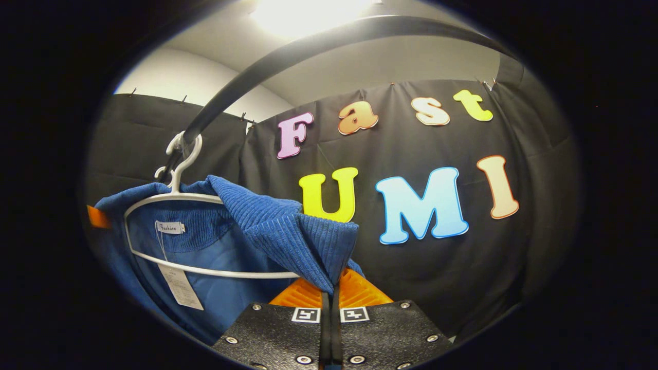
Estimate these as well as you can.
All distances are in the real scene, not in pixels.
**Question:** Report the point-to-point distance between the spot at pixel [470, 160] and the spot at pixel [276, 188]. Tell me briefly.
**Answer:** Roughly 1.043 metres in a straight line.

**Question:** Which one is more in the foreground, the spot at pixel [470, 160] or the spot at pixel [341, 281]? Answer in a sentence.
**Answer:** It's the spot at pixel [341, 281].

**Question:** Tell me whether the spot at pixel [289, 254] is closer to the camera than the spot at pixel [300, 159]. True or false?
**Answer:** true

